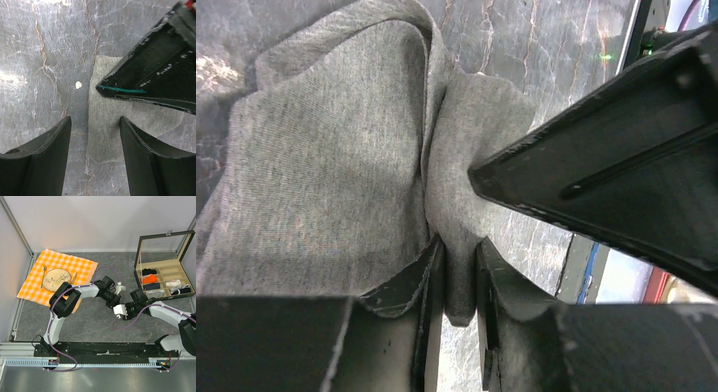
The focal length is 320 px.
**Camera distance of the underwear at (x=335, y=163) (inches)?**
4.3

**How far left or right of the fingertips is the underwear at (x=335, y=163) (inches)? Count right as positive.**
-1.6

